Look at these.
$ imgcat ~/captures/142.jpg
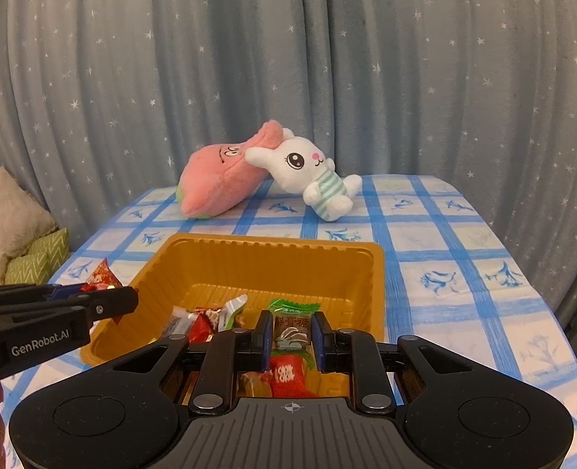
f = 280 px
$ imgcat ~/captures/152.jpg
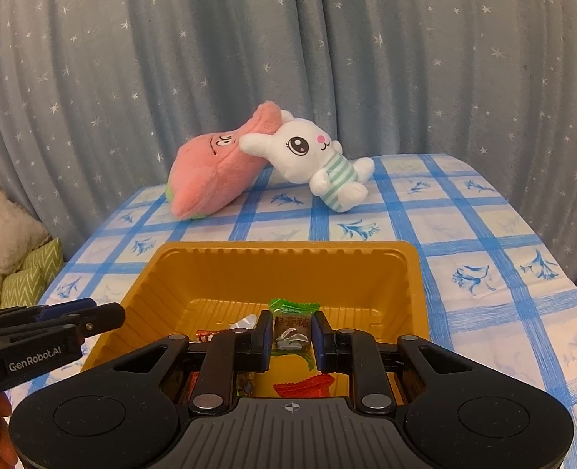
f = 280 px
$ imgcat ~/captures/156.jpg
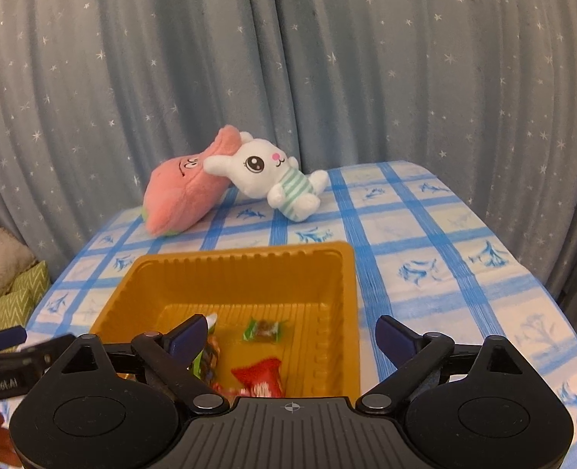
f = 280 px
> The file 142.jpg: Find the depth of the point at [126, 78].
about 0.620 m
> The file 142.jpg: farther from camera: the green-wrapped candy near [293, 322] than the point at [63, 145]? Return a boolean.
false
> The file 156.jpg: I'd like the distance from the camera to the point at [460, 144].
about 0.638 m
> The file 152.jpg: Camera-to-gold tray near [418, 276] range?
about 0.210 m
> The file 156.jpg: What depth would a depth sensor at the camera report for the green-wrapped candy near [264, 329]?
about 0.278 m
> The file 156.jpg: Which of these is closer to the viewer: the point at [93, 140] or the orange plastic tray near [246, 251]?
the orange plastic tray near [246, 251]
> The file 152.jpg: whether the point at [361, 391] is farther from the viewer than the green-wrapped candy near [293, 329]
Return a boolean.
false
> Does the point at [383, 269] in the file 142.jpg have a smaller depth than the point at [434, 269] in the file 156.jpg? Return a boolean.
true
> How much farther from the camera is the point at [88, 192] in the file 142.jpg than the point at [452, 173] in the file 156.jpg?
0.127 m
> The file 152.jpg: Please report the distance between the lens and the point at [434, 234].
about 0.351 m
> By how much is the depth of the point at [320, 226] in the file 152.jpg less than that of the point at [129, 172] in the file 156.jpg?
0.282 m
